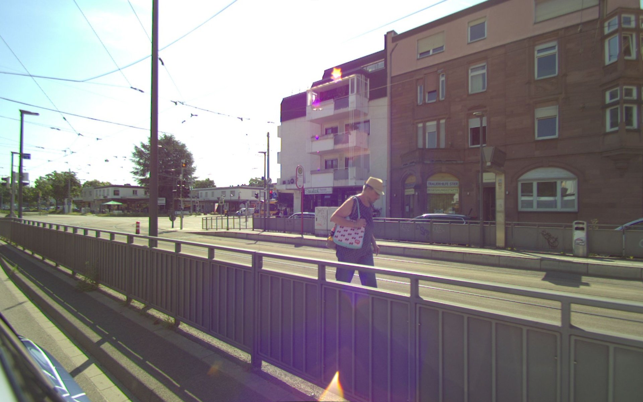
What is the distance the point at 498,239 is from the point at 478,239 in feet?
2.36

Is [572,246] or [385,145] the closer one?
[572,246]

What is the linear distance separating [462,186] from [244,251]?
610 inches

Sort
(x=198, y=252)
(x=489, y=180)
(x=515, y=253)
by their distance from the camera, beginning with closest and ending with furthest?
(x=515, y=253) < (x=198, y=252) < (x=489, y=180)

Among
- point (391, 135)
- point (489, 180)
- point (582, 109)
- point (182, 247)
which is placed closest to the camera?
point (182, 247)

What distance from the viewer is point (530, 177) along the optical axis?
19.5 metres

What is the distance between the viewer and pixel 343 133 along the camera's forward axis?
2841 centimetres

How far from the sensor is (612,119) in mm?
17270

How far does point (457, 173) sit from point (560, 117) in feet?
27.0

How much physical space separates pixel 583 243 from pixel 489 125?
42.6ft

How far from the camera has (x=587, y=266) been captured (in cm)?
835

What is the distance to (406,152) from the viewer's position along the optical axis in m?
24.6

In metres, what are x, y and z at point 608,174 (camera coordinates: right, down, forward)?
(14.93, -1.27, 17.10)

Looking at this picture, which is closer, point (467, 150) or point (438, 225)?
point (438, 225)

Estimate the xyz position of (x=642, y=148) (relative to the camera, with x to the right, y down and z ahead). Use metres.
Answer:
(15.81, -2.39, 16.18)

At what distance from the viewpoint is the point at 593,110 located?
17.6 m

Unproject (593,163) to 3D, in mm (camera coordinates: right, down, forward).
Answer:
(14490, -1822, 17466)

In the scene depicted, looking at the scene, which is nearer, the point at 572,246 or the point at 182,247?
the point at 572,246

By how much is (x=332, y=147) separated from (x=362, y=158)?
2.64 meters

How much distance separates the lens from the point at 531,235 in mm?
11043

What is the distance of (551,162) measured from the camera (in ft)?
61.4

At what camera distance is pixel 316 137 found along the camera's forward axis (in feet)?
91.6

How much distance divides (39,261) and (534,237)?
14.2 metres
